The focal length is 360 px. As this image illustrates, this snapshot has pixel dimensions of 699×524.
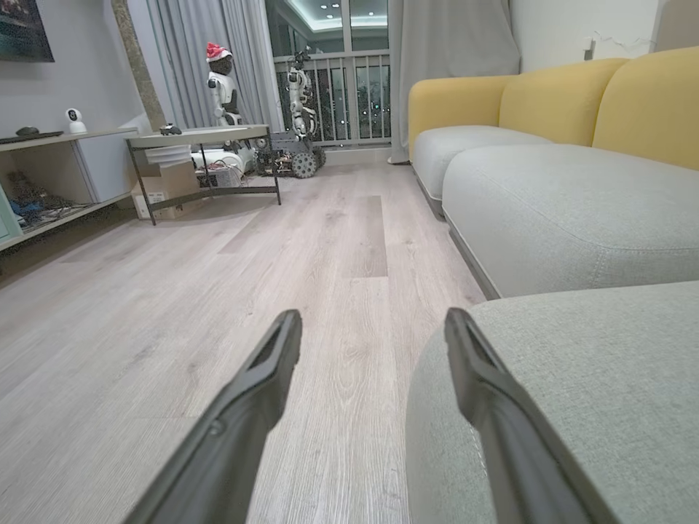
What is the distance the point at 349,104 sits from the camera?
355.0cm

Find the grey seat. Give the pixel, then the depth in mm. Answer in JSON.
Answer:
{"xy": [633, 399], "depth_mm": 236}

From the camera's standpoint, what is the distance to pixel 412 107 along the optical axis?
2662 millimetres

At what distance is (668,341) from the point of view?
0.283 meters

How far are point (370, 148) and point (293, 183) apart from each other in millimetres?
1078

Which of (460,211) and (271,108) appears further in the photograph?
(271,108)

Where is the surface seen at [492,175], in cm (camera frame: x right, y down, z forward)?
(41.1, -24.8, 102.2)

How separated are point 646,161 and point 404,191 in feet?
4.776

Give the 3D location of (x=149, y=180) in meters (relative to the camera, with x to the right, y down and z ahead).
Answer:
(-1.081, -0.440, 2.042)

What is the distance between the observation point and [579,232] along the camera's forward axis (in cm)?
60.0

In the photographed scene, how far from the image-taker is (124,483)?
628 mm

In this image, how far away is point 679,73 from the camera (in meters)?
0.987

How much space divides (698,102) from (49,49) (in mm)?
2808

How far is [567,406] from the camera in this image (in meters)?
0.243

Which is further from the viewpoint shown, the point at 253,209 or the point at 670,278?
the point at 253,209

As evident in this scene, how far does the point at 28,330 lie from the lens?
114.1 cm

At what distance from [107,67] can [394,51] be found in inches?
84.56
